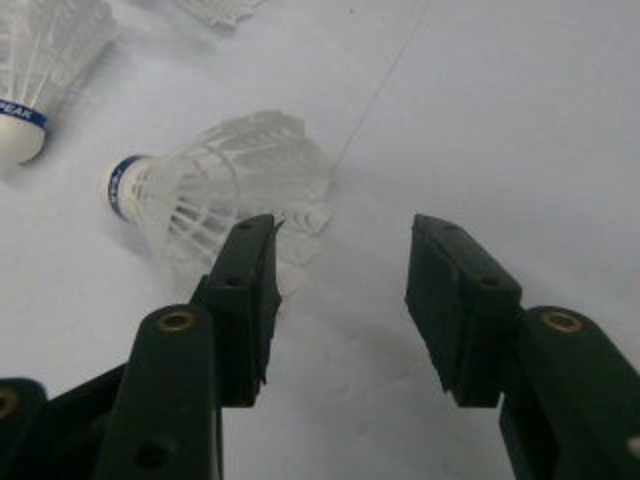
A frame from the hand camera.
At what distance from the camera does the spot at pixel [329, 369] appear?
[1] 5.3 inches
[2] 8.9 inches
[1] 5.3 inches
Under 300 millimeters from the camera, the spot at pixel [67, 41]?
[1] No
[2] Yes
[2] Yes
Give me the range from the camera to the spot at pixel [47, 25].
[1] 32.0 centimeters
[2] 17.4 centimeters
[2] 17.4 centimeters
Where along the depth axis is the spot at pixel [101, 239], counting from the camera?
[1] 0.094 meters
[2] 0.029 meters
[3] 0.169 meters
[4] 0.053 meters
[3] 0.169 meters
